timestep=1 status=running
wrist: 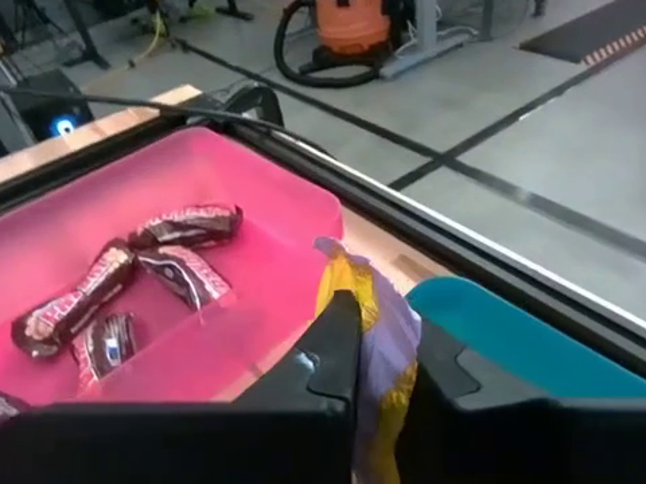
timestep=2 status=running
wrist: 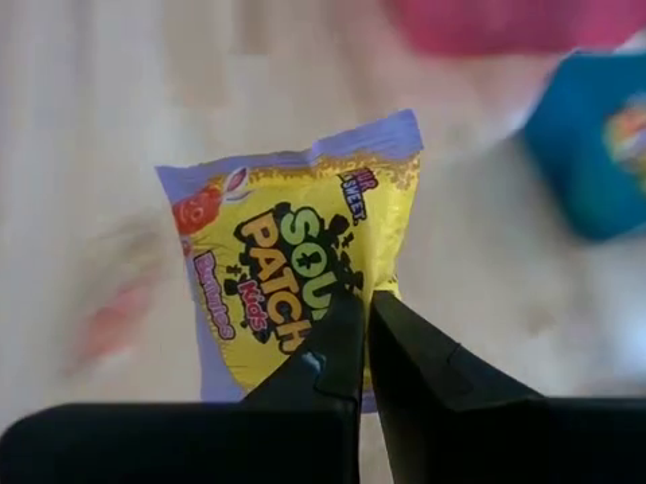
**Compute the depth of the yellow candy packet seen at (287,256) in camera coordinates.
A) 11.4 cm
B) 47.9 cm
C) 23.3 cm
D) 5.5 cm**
A

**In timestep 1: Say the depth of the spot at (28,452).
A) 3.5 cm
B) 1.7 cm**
A

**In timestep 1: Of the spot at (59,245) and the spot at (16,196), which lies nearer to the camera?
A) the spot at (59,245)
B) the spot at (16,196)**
A

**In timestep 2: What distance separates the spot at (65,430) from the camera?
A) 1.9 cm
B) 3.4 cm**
B

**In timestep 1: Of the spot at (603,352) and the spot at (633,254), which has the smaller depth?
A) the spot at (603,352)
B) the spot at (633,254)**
A

